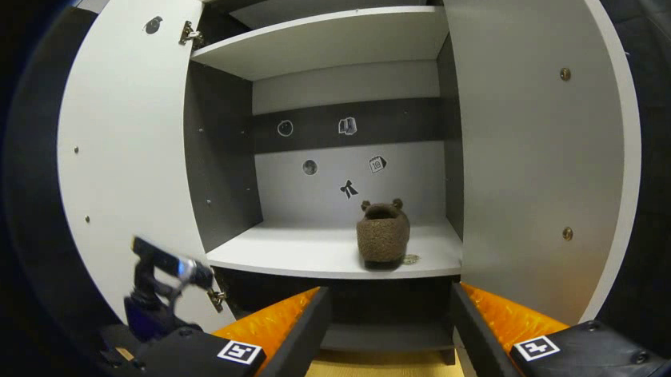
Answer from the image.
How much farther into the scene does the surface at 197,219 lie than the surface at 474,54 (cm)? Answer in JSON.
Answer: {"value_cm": 24.8}
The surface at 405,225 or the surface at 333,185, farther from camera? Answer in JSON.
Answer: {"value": "surface at 333,185"}
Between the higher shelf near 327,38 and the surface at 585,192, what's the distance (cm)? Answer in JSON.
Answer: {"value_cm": 46.8}
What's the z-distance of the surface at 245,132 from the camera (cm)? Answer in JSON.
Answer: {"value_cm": 63.5}
